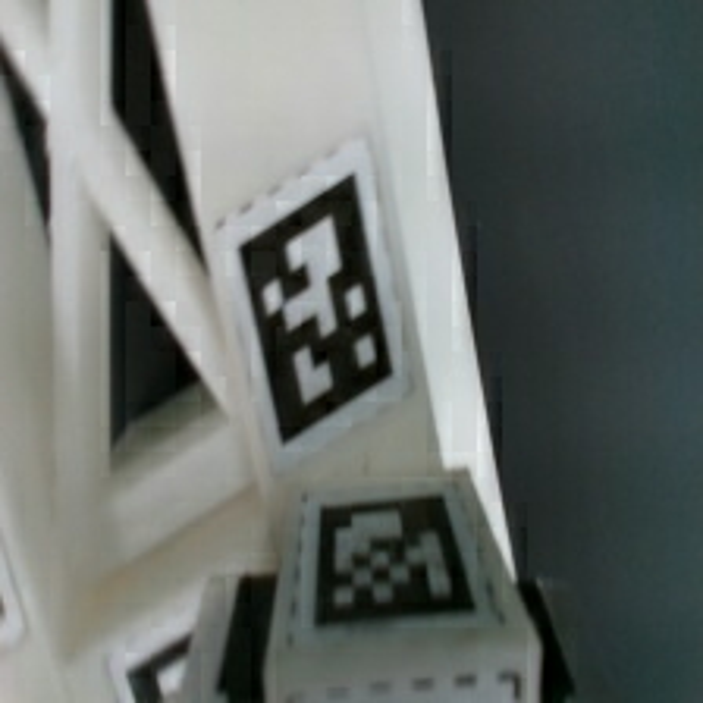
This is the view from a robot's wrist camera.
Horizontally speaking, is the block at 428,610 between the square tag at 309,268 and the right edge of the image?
yes
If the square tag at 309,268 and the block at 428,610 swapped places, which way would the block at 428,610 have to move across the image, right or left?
left
